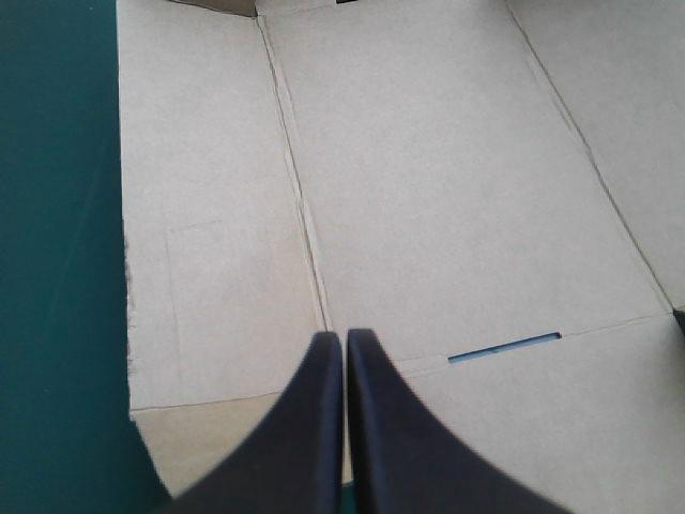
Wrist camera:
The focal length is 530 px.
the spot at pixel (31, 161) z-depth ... 344 mm
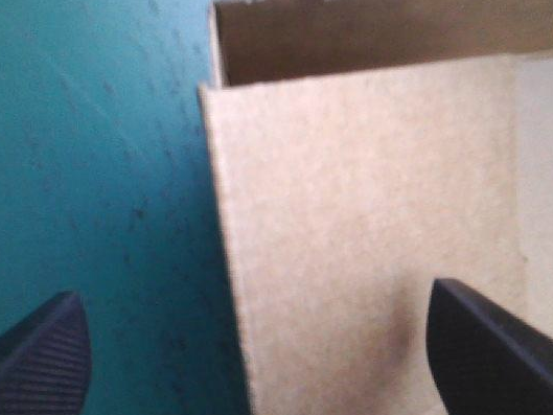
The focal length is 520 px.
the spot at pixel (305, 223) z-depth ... 105 mm
